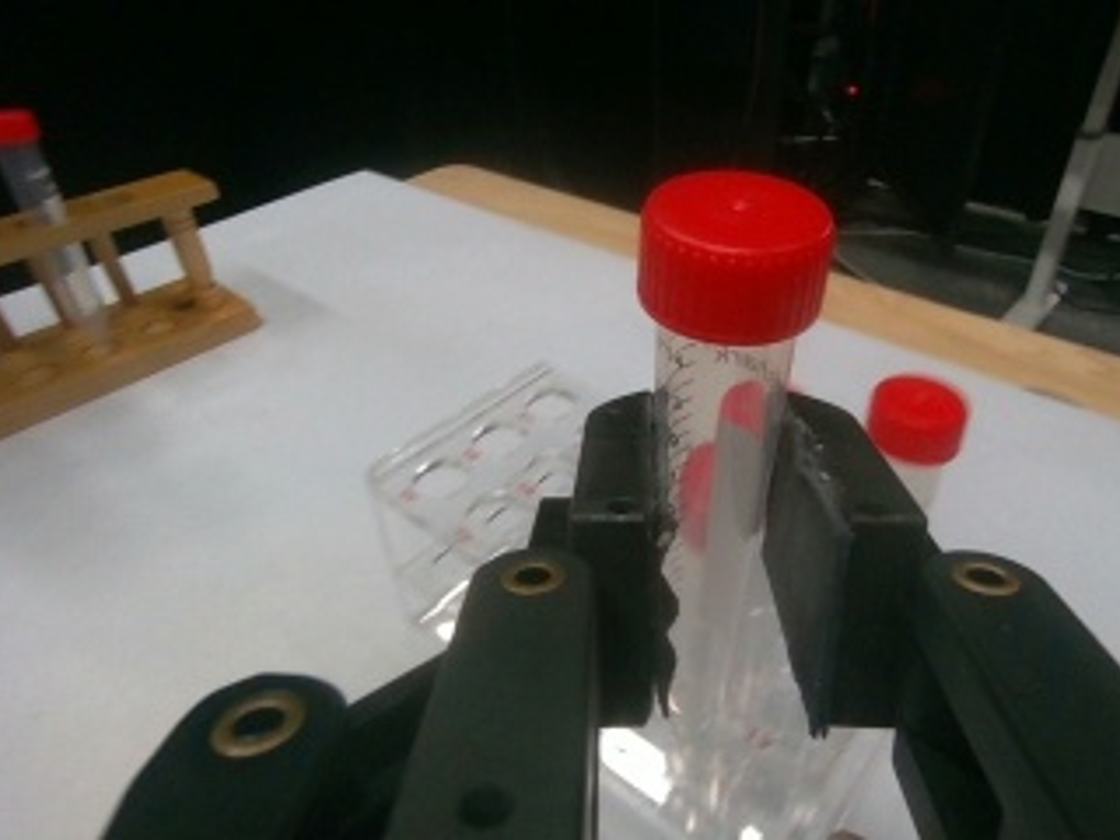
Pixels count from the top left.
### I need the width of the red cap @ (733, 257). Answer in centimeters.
1.7 centimeters

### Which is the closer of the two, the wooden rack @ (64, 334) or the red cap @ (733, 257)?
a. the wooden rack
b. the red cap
b. the red cap

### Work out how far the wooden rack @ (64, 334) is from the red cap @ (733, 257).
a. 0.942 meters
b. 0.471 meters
b. 0.471 meters

